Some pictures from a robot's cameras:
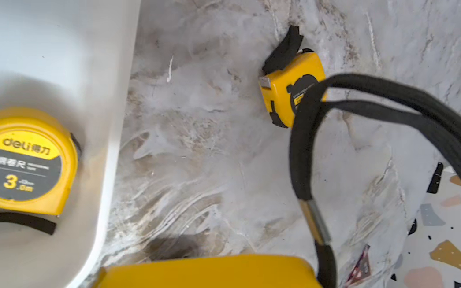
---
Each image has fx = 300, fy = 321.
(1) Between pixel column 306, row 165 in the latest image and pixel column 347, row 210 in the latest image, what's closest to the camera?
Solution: Pixel column 306, row 165 in the latest image.
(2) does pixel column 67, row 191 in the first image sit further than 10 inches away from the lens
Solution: No.
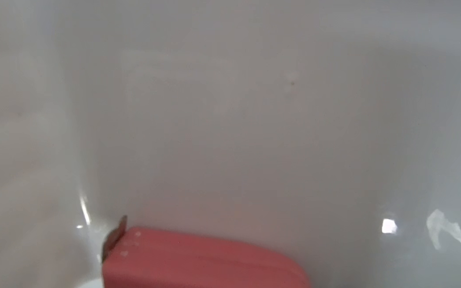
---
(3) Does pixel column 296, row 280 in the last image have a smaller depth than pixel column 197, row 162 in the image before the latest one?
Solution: Yes.
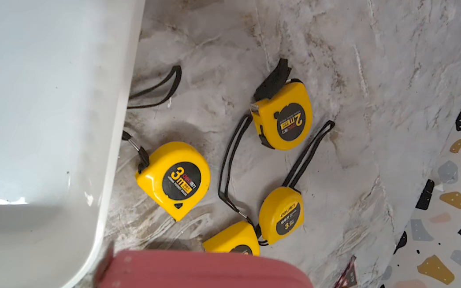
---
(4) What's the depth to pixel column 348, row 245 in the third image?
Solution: About 18.1 inches.
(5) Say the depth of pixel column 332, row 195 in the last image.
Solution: About 15.8 inches.
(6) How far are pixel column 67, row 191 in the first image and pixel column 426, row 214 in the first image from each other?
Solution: About 23.8 inches.
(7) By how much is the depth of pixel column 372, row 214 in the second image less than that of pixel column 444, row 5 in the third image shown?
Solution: 12.4 inches.
